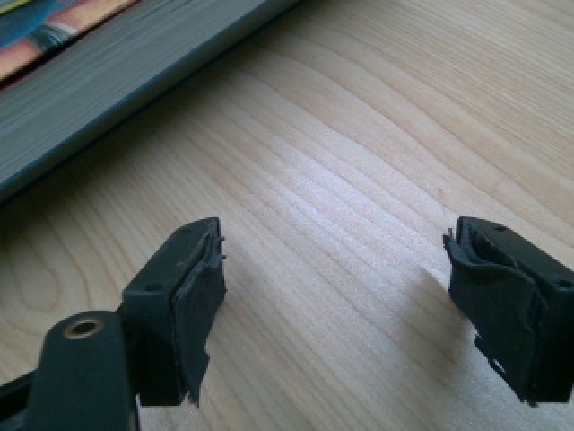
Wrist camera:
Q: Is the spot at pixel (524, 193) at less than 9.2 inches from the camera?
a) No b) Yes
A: b
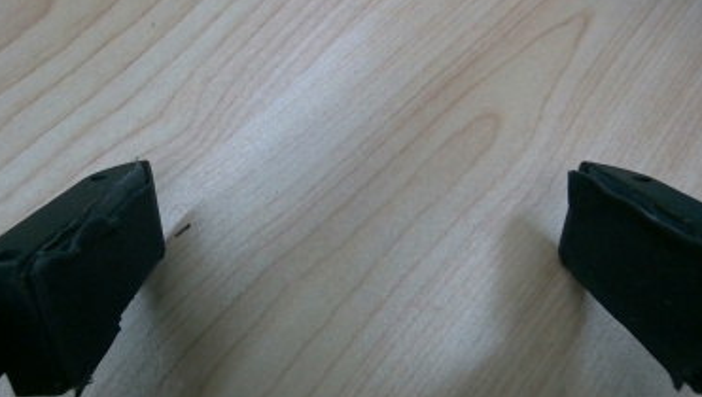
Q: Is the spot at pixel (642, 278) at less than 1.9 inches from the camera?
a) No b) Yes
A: a
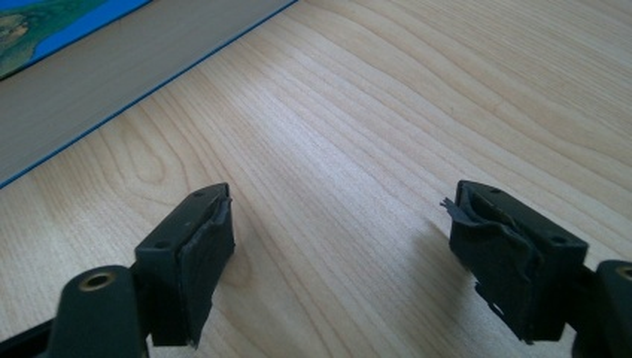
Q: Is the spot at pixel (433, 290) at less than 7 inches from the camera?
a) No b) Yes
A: b
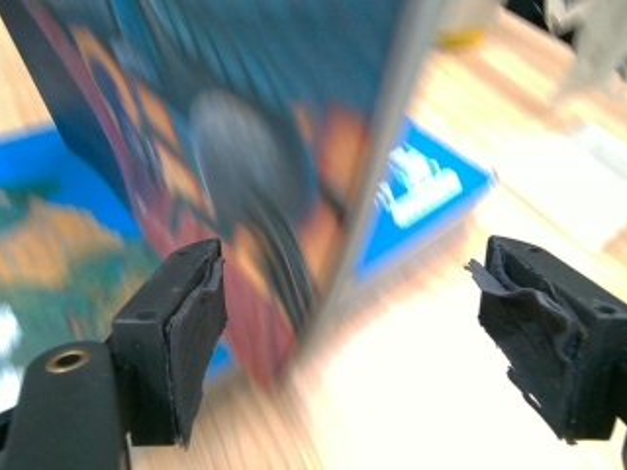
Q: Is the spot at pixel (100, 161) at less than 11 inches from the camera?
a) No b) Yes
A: b
